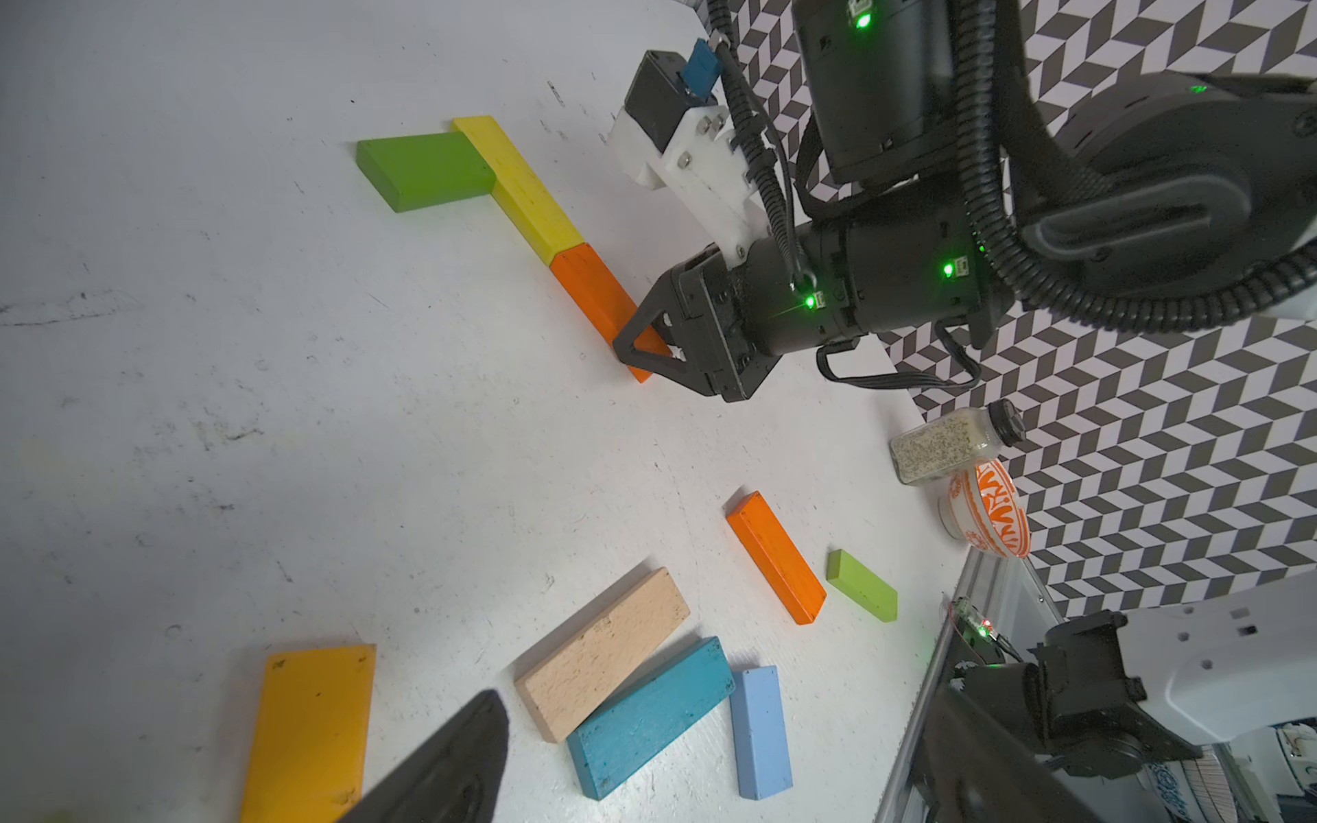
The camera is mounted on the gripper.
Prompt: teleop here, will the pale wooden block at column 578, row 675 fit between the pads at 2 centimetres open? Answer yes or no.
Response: no

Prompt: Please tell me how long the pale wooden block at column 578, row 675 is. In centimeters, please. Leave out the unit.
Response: 9.0

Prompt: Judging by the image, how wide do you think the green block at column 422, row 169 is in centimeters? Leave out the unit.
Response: 3.8

